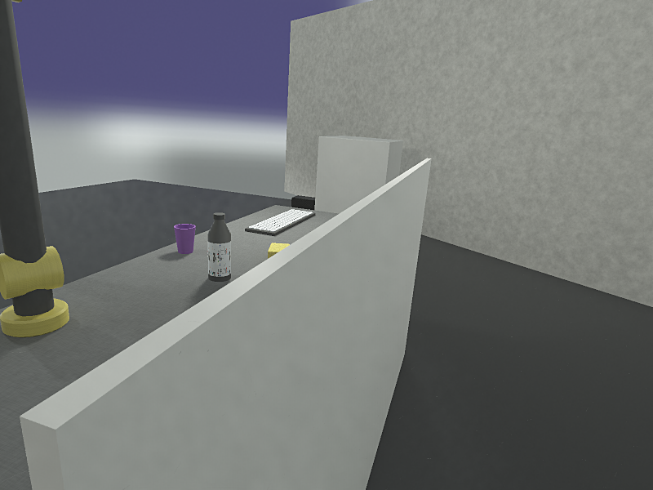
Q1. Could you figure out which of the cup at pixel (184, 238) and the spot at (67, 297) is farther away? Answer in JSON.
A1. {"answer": "cup at pixel (184, 238)"}

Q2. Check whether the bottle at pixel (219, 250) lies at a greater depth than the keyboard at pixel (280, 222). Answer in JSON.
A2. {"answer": false}

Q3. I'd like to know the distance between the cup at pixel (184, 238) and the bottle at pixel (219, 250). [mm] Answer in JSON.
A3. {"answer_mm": 262}

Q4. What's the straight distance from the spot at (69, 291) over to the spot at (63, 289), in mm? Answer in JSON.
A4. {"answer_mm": 21}

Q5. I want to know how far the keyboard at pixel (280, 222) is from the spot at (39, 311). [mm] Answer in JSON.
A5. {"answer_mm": 1016}

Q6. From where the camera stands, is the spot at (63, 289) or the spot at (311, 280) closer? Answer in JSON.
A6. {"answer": "spot at (311, 280)"}

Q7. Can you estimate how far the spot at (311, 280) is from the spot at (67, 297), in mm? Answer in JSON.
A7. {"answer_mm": 779}

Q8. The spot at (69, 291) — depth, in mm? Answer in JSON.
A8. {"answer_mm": 996}

